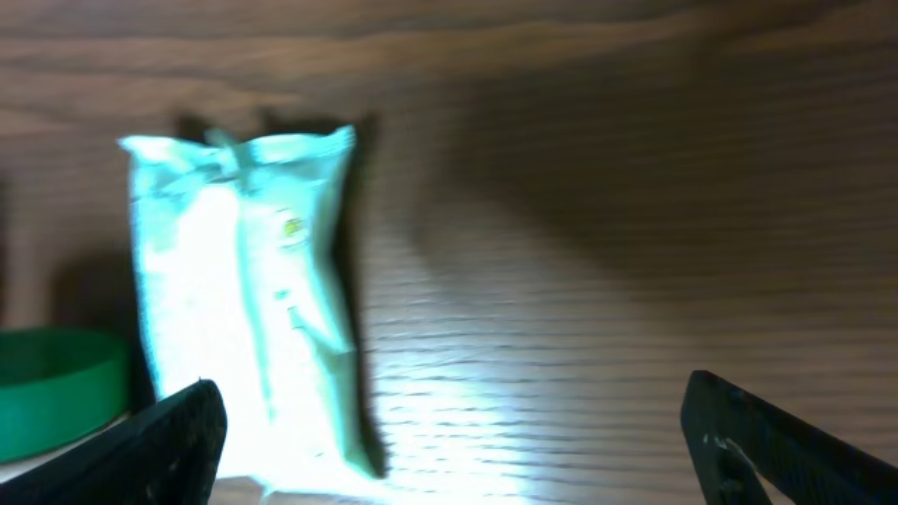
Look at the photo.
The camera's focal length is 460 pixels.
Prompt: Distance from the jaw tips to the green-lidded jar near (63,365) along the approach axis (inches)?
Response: 2.0 inches

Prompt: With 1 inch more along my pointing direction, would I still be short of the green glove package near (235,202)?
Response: yes

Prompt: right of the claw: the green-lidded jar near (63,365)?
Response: no

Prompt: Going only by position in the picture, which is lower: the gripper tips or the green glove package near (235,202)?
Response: the gripper tips

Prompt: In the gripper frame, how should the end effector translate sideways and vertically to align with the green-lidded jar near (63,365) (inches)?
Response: 5.1 inches left and 1.1 inches down

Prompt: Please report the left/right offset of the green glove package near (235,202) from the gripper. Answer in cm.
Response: 6.5 centimeters left

